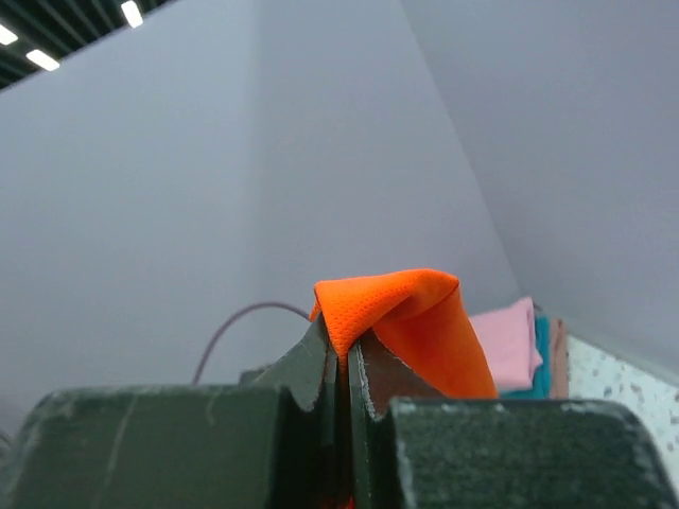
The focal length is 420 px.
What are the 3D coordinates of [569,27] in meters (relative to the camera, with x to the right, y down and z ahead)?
(0.278, -0.294, 0.518)

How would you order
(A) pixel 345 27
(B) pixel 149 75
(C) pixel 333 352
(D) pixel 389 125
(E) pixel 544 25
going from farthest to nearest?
(D) pixel 389 125 > (A) pixel 345 27 > (B) pixel 149 75 > (E) pixel 544 25 > (C) pixel 333 352

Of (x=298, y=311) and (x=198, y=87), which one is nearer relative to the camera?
(x=198, y=87)

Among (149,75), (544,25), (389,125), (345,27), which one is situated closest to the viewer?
(544,25)

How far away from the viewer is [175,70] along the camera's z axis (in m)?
0.691

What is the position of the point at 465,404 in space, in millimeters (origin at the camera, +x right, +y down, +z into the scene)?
(9, 11, 33)

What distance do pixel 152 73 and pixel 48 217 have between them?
0.980 ft

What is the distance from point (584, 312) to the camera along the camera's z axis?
0.868 m

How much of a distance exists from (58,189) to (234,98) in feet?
1.089

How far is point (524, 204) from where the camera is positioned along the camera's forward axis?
82.4 centimetres

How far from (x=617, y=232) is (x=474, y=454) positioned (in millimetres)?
755

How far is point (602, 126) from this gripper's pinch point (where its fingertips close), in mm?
577

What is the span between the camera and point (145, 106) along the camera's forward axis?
27.27 inches

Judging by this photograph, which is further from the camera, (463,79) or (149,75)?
(463,79)

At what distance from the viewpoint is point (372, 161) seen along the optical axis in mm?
843

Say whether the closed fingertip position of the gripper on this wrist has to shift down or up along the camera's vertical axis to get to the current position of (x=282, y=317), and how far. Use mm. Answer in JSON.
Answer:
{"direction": "down", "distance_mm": 101}

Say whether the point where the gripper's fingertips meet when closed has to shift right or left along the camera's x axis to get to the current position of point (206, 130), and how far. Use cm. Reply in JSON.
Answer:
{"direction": "left", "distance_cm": 24.7}

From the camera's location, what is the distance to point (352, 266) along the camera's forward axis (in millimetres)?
889

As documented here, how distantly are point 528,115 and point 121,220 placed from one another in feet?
2.339

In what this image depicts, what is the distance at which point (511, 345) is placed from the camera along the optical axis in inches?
31.18

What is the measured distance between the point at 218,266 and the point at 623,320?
772mm

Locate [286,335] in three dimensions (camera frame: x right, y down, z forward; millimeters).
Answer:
(-130, 159, 893)

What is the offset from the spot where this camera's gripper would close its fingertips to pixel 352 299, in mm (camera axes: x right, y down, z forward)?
(3, -8, -40)

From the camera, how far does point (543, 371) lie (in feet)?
2.574

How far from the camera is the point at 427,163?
0.883 meters

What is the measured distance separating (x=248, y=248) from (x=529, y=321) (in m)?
0.567

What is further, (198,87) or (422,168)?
(422,168)
